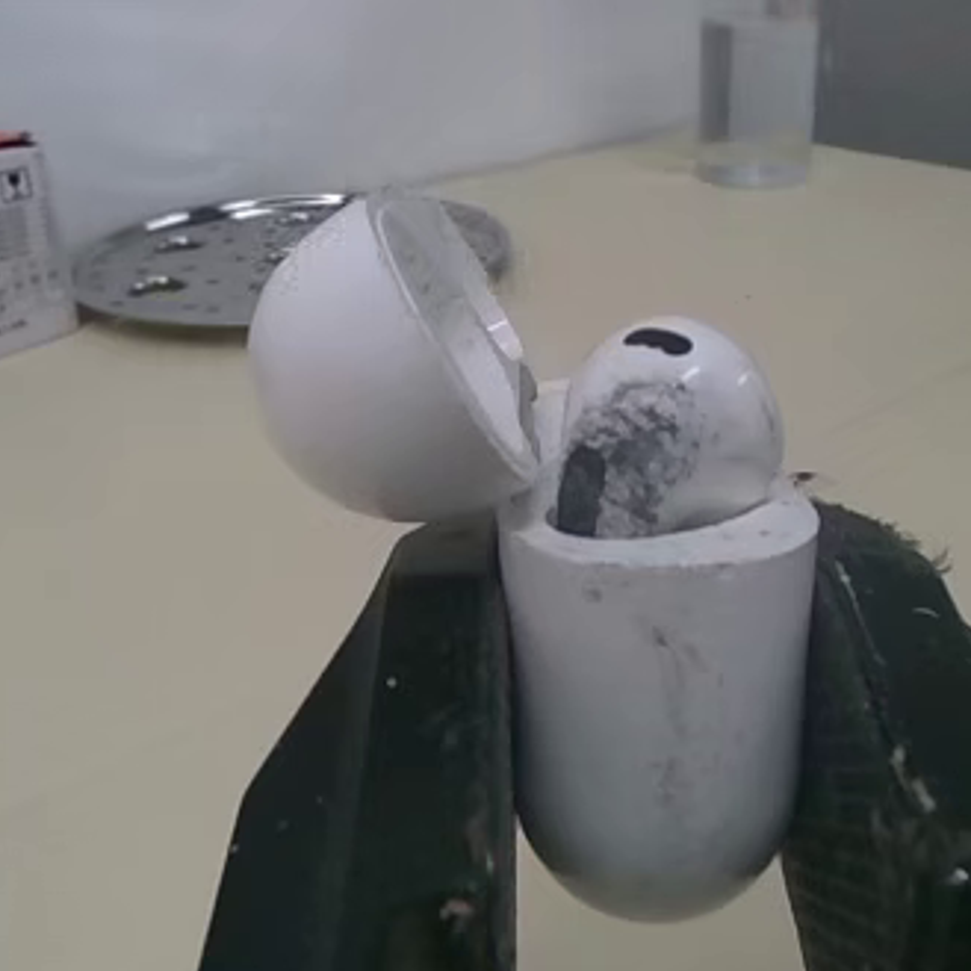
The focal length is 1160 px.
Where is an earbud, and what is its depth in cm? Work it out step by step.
Location: (674, 423)
Opposite edges: (564, 420), (784, 445)
Apparent span = √((784 − 564)² + (445 − 420)²) = 221 px
Actual span ≈ 1.5 cm
Distance = focal length × actual span / apparent span = 1160 × 1.5 / 221 = 7.9 cm
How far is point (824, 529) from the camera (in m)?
0.080
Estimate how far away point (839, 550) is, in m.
0.078
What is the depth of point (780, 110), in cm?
72.0
